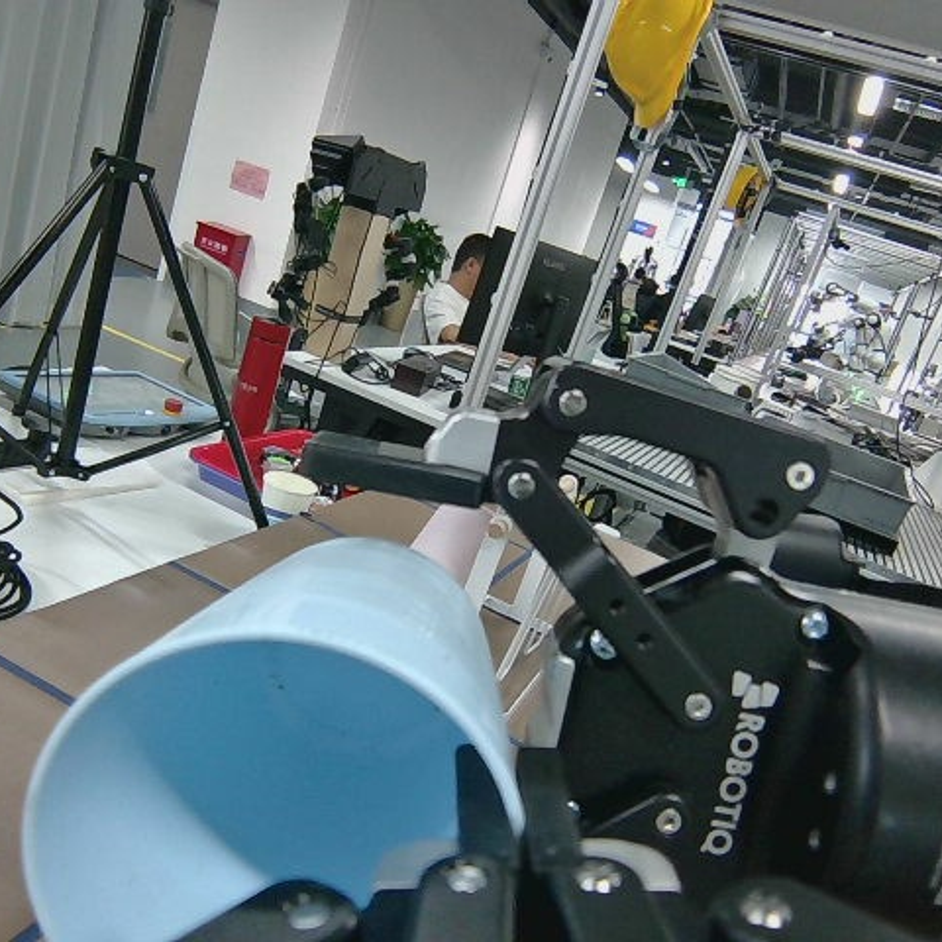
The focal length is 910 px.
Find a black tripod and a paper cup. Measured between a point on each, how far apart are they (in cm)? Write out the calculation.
Black tripod: pixel (112, 177), depth ≈ 100.6 cm
Paper cup: pixel (273, 744), depth ≈ 19.1 cm
Offset across the image ≈ 51.1 cm
Depth offset = 100.6 - 19.1 = 81.5 cm
Distance = √(offset across the image² + depth offset²) = √(51.1² + 81.5²) = 96.2 cm
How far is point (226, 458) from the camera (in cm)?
135.6
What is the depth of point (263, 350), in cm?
145.1
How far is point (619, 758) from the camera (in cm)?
19.3
